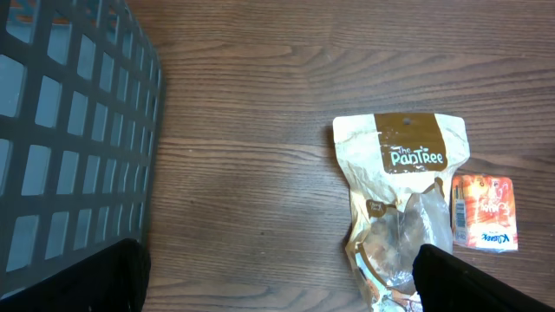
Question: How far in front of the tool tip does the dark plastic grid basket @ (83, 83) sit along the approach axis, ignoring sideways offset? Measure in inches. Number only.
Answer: 4.2

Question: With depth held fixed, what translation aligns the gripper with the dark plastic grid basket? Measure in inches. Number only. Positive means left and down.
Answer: (4.8, -1.4)

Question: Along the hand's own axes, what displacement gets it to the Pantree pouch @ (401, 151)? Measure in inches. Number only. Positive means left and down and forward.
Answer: (-4.9, 1.8, 7.3)

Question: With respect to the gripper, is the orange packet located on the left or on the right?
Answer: right

